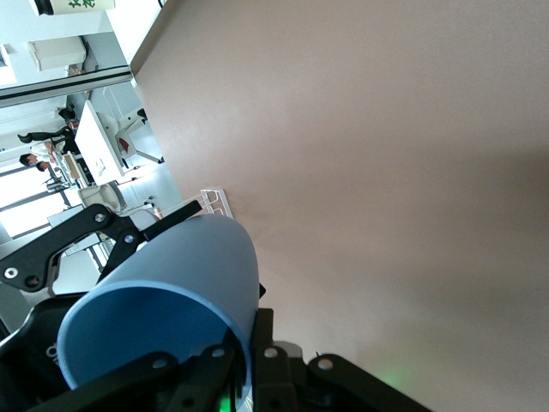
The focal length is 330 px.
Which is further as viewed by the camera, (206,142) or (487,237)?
(206,142)

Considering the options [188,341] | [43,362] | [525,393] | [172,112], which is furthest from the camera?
[172,112]

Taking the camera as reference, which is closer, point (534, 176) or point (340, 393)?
point (340, 393)

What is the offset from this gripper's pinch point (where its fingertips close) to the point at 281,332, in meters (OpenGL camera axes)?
(0.026, -0.321, -0.845)

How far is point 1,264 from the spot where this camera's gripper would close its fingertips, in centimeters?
19.4

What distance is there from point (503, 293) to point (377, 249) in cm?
18.4

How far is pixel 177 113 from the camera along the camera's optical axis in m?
0.959

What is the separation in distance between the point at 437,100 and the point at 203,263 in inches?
13.59

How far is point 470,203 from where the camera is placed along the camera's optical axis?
0.387 meters

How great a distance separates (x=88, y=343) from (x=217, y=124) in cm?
70.7

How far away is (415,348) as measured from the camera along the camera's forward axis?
1.845 feet

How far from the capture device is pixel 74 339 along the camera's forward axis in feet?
0.438

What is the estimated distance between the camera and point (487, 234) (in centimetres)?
38.5

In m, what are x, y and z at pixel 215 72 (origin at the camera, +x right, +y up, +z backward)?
(-0.131, 0.289, -0.709)

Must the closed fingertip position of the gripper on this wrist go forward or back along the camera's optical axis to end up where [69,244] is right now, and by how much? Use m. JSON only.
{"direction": "forward", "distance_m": 0.065}

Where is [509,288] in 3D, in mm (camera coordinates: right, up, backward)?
(276, -97, -390)

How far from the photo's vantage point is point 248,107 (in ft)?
2.182

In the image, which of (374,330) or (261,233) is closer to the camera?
(374,330)

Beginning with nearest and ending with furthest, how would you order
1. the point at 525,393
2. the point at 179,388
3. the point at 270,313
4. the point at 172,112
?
the point at 179,388, the point at 270,313, the point at 525,393, the point at 172,112

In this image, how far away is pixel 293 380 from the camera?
0.355 feet

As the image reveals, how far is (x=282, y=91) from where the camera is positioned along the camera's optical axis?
1.858 ft

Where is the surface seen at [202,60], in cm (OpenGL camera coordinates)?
(-16.6, 32.6, -73.3)

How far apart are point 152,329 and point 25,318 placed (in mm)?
135

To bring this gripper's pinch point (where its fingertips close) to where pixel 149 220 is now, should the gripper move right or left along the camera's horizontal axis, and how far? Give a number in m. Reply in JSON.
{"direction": "left", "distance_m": 0.082}

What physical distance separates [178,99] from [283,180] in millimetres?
444

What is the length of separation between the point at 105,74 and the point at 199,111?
0.467 m

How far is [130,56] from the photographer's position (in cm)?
107.1
